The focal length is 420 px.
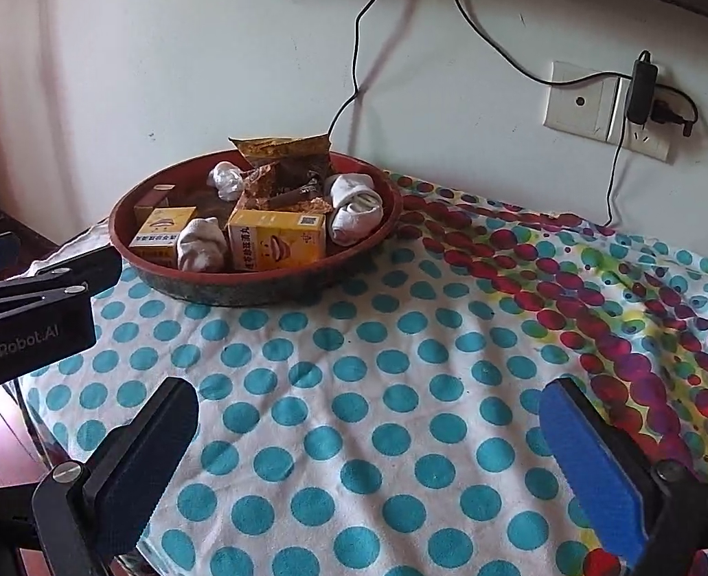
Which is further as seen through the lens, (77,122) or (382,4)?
(77,122)

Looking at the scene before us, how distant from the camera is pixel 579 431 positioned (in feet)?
0.283

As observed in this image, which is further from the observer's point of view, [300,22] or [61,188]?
[61,188]

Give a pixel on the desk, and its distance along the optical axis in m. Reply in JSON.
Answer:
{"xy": [370, 482], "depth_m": 0.228}

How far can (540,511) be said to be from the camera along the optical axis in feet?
0.671

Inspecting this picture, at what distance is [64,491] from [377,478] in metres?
0.197

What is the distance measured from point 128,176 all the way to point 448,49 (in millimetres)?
796

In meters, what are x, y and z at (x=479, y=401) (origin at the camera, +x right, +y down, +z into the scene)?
(0.085, 0.079, 0.274)

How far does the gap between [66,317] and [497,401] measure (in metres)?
0.259

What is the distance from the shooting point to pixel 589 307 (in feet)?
1.192

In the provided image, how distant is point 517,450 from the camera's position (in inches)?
9.44

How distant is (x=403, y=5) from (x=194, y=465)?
0.549m

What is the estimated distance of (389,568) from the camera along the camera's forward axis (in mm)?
184

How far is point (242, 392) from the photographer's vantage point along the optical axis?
27.9cm

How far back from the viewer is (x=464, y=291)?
1.235ft

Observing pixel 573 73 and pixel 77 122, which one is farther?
pixel 77 122

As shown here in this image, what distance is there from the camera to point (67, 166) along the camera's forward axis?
1035 millimetres

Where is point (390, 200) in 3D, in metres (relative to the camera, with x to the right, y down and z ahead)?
(0.040, -0.097, 0.460)
